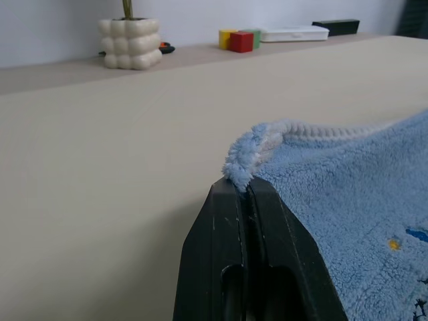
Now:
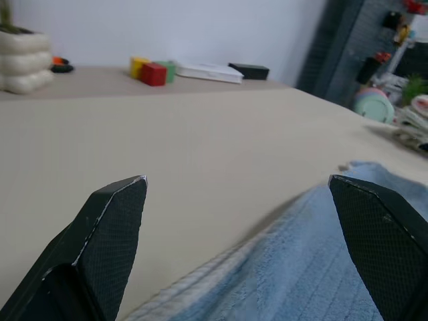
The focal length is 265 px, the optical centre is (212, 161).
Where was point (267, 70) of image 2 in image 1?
[357, 22]
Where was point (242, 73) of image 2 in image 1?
[328, 28]
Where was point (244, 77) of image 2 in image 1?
[330, 34]
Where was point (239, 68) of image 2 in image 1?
[325, 24]
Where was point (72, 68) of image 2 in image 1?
[173, 49]
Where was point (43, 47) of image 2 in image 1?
[153, 29]
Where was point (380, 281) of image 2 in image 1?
on the gripper
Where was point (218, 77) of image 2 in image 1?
[303, 37]
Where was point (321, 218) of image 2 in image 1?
out of view
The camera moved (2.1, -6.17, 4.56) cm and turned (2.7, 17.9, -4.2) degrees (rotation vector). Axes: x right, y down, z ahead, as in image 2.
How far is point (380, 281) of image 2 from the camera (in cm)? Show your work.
Match in image 1: it moves with the camera, so can't triangulate
Depth by eye ≈ 7.1 cm
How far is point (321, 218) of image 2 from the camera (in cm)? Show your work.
Match in image 1: out of view, so can't triangulate
Depth by eye ≈ 22.0 cm
